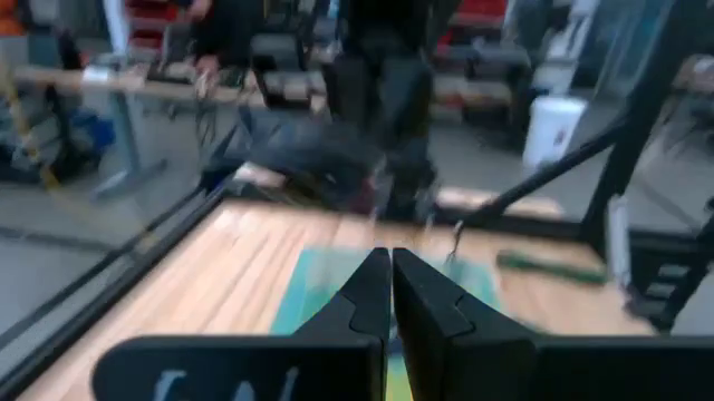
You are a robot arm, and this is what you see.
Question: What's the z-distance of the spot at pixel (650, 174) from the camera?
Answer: Roughly 359.3 centimetres from the viewpoint.

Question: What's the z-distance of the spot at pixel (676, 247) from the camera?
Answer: Roughly 66.5 centimetres from the viewpoint.

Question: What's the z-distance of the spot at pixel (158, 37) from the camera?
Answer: Roughly 412.6 centimetres from the viewpoint.

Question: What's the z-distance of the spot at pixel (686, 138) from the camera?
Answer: Roughly 423.9 centimetres from the viewpoint.

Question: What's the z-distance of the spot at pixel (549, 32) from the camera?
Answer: Roughly 358.0 centimetres from the viewpoint.

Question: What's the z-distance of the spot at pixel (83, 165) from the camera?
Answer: Roughly 275.5 centimetres from the viewpoint.

